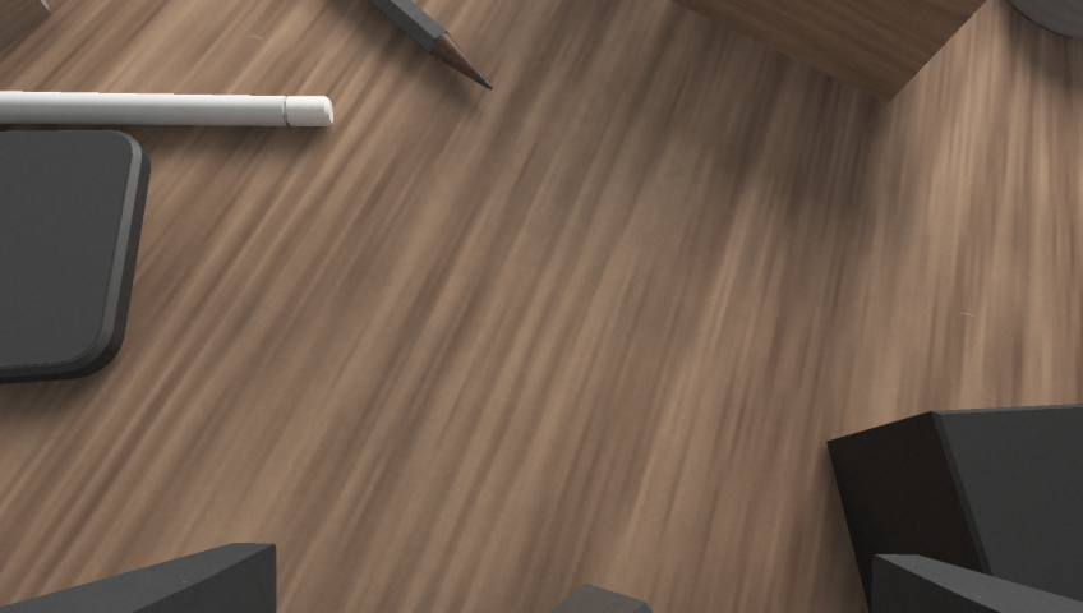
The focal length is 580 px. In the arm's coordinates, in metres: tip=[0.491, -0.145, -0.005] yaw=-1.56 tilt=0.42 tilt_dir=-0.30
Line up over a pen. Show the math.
Pen: at (164, 109)
Spot straight below the gripper: (548, 577)
Gap right in the picture ~ -0.110 m
Gap up in the picture ~ 0.117 m
Picture right, in the arm's axes = (cos(yaw), sin(yaw)) = (cos(-1.56), sin(-1.56)) = (0.011, -1.000)
Picture up, in the arm's axes = (-sin(yaw), cos(yaw)) = (1.000, 0.011)
Move = gap right * picture right + gap up * picture up = -0.110 * (0.011, -1.000) + 0.117 * (1.000, 0.011) = (0.116, 0.111) m
Goal = tip + move = (0.491, -0.145) + (0.116, 0.111) = (0.607, -0.034) m
Length of the move = sqrt(0.116**2 + 0.111**2) = 0.161 m
Already lined up (within 0.02 m)? 0.161 >= 0.02, so no
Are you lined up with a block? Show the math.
Block: at (969, 493)
Spot straight below the gripper: (548, 577)
Gap right in the picture ~ 0.077 m
Gap up in the picture ~ 0.017 m
Picture right, in the arm's axes = (cos(yaw), sin(yaw)) = (cos(-1.56), sin(-1.56)) = (0.011, -1.000)
Picture up, in the arm's axes = (-sin(yaw), cos(yaw)) = (1.000, 0.011)
Move = gap right * picture right + gap up * picture up = 0.077 * (0.011, -1.000) + 0.017 * (1.000, 0.011) = (0.018, -0.077) m
Goal = tip + move = (0.491, -0.145) + (0.018, -0.077) = (0.509, -0.222) m
Length of the move = sqrt(0.018**2 + (-0.077)**2) = 0.079 m
Lined up (within 0.02 m)? 0.079 >= 0.02, so no
